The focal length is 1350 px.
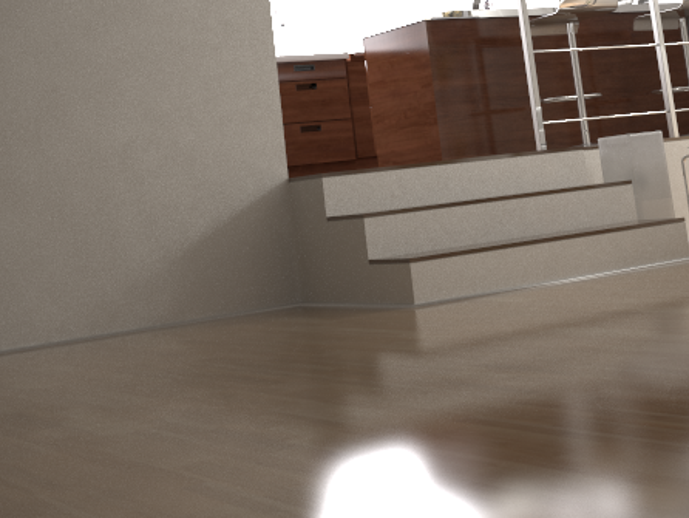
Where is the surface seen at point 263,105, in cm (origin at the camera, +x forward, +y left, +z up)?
(498, 30, 55)

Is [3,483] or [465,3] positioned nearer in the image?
[3,483]

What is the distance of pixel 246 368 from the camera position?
332cm

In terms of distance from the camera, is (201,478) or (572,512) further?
(201,478)

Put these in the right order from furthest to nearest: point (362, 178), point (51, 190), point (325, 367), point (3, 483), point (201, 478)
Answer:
1. point (362, 178)
2. point (51, 190)
3. point (325, 367)
4. point (3, 483)
5. point (201, 478)

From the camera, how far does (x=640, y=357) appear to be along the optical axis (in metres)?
2.73

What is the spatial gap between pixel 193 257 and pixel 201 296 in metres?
0.13

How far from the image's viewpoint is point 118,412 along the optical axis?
2848 millimetres

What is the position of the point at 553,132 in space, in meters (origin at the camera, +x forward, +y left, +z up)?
(7.30, -1.12, 0.67)

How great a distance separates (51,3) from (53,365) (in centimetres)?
133

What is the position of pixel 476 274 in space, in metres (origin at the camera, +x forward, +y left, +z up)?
(4.53, -0.43, -0.05)

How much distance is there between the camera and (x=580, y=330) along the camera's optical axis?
130 inches

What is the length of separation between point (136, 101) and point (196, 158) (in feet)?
0.99

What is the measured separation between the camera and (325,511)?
5.79 feet

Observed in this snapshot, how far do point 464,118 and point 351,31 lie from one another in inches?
102

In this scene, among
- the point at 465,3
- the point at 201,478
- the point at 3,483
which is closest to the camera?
the point at 201,478

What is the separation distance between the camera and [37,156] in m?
4.56

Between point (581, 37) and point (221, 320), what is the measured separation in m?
3.46

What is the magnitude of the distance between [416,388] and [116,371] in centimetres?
115

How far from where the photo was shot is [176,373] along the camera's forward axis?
3.39 m

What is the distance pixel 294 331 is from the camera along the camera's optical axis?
4.08 metres

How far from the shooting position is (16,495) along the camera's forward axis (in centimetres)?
211

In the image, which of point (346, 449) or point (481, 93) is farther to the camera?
point (481, 93)
